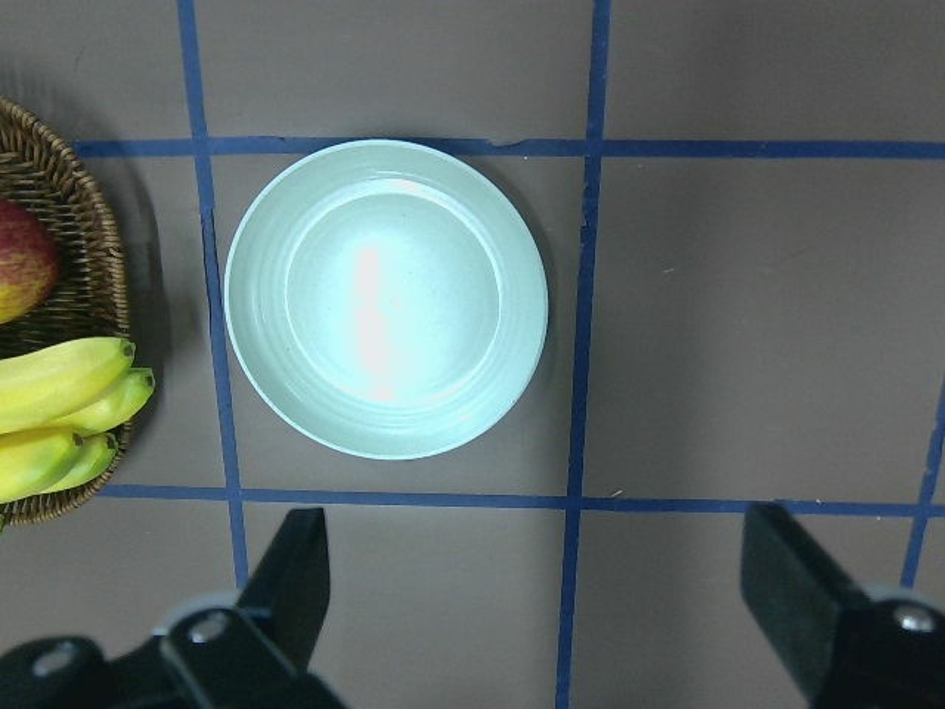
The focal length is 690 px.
**Verify: width of the pale mint plate > 100mm? Format: JSON**
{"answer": true}

**What's the distance to the pale mint plate from the camera position? Measure in millimeters. Format: JSON**
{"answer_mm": 434}

